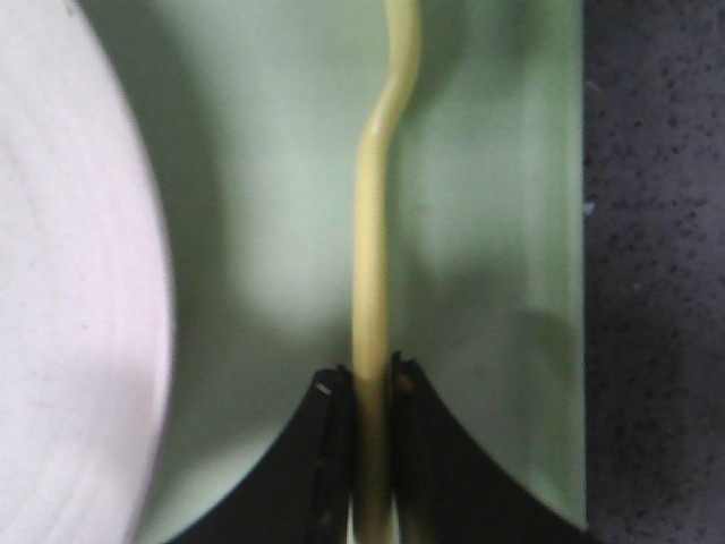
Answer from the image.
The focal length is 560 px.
Query: Are the parallel jaws to the right of the plate located at (x=84, y=271)?
Result: yes
Query: where is the plate located at (x=84, y=271) relative to the small pale-yellow plastic fork located at (x=370, y=350) in camera left/right, up/down, forward/back terms?
Result: left: 3 inches, up: 1 inch, forward: 1 inch
